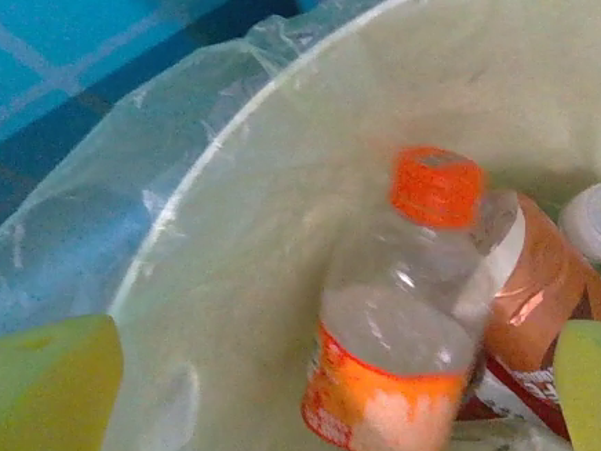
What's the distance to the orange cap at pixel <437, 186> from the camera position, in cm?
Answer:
approx. 18.6 cm
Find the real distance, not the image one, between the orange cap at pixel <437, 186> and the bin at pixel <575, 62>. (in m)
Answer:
approx. 0.062 m
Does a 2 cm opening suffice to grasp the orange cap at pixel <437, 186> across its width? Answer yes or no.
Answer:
no
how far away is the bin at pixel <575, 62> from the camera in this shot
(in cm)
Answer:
approx. 17.9 cm
